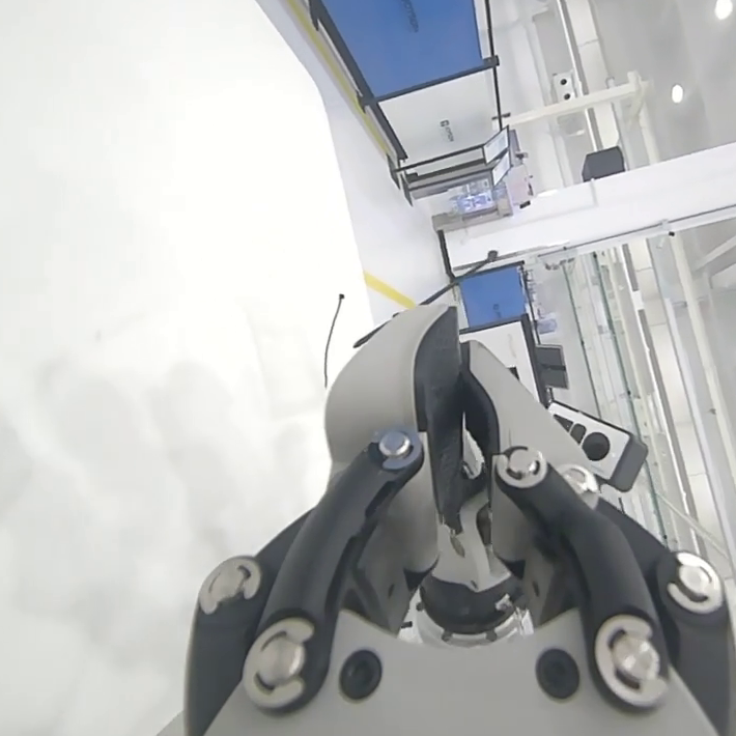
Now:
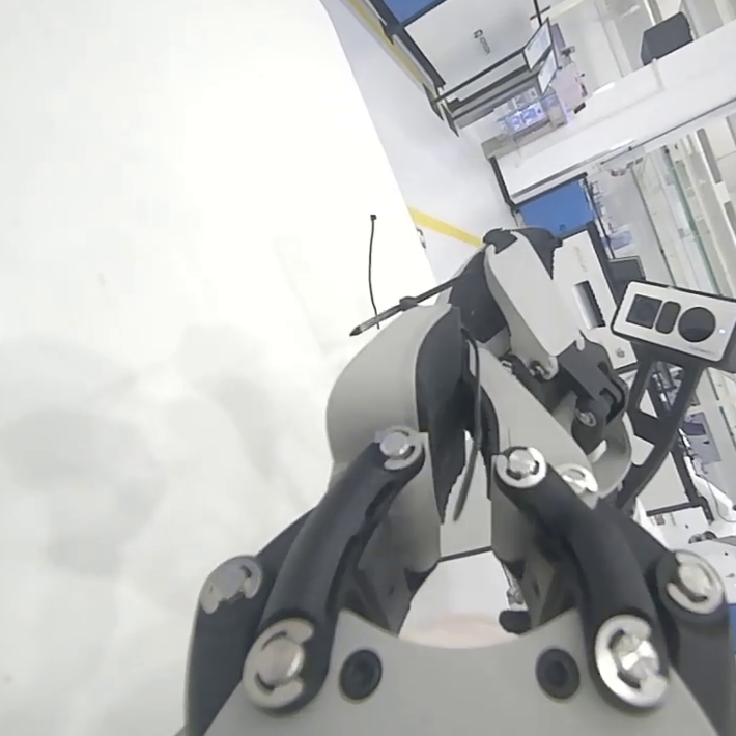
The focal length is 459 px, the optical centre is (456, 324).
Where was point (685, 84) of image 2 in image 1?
[616, 204]
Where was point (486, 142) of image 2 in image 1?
[437, 216]
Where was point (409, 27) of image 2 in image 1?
[383, 103]
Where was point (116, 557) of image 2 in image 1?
[67, 605]
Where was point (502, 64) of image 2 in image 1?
[462, 153]
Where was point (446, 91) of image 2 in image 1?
[407, 164]
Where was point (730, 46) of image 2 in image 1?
[654, 182]
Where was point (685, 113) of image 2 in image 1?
[613, 228]
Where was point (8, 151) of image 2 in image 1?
[51, 208]
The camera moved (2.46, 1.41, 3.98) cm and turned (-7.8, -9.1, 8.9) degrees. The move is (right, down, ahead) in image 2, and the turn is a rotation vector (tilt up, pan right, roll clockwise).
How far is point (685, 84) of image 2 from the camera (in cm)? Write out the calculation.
Same point in image 1: (616, 204)
Lens distortion: small
With the camera's turn undone = (616, 204) rotated by (7.8, 9.1, -8.9) degrees = (685, 90)
Disparity in y = 90 − 84 = 6 px, too small to triangulate
Depth by eye ≈ 274.8 cm
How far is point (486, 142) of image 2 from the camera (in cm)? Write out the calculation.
Same point in image 1: (437, 216)
Lens distortion: small
With the camera's turn undone = (437, 216) rotated by (7.8, 9.1, -8.9) degrees = (488, 146)
Disparity in y = 146 − 142 = 4 px, too small to triangulate
Depth by eye ≈ 324.9 cm
